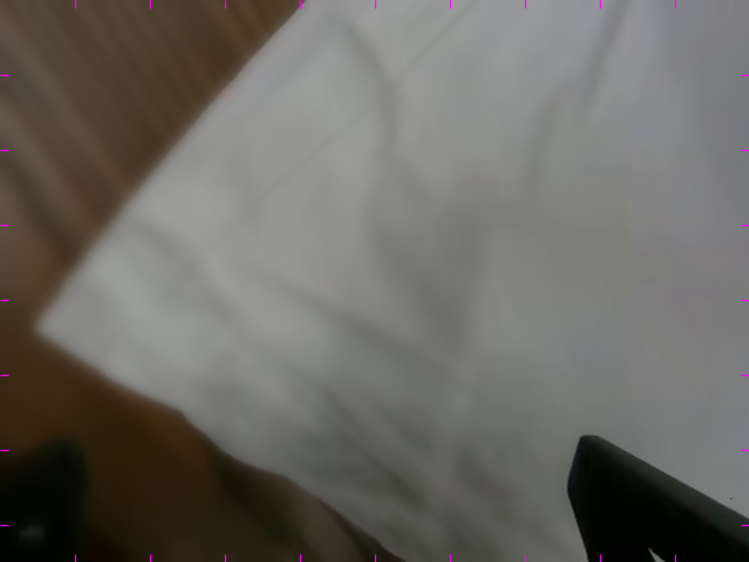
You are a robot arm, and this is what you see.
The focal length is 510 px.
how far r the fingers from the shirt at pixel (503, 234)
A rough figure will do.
13 centimetres
